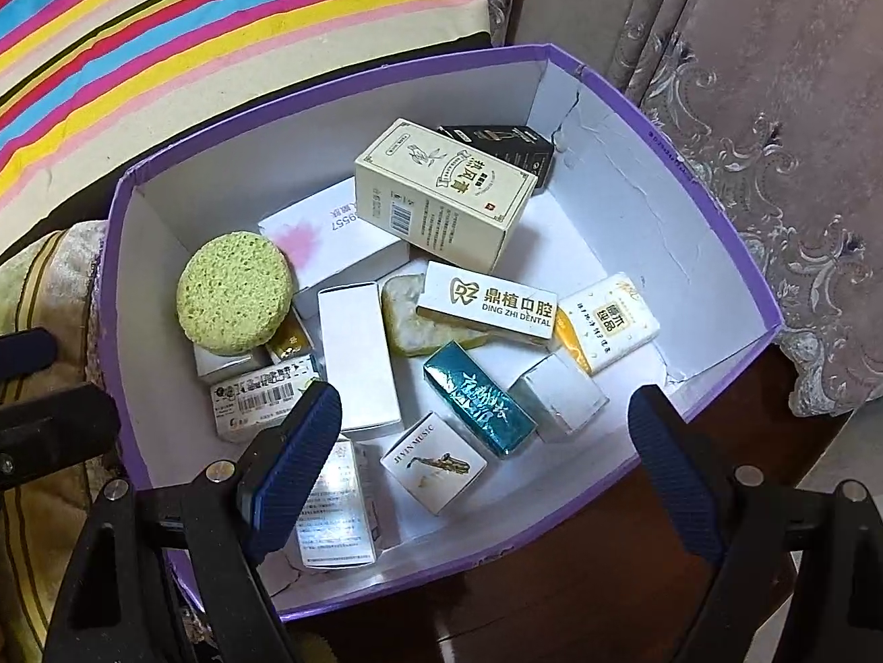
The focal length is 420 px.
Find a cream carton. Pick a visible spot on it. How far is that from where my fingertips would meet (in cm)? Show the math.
Where the fingertips would meet: pixel (486, 387), depth ~ 12.9 cm
Cream carton: pixel (443, 191), depth ~ 22.4 cm
Ahead = object depth - fingertip depth = 22.4 - 12.9 = 9.5 cm
Right of the fingertips ~ -2.2 cm
Down from the fingertips ~ -8.0 cm
Straight-line distance = sqrt(ahead**2 + right**2 + down**2) = sqrt(9.5**2 + (-2.2)**2 + (-8.0)**2) = 12.6 cm
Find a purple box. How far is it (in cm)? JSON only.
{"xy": [713, 212], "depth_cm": 20.9}
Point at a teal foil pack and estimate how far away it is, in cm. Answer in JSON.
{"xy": [480, 400], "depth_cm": 22.0}
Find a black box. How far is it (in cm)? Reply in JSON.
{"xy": [511, 144], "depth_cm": 28.9}
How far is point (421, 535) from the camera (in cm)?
20.4
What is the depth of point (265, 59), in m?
0.24
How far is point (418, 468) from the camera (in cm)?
19.0
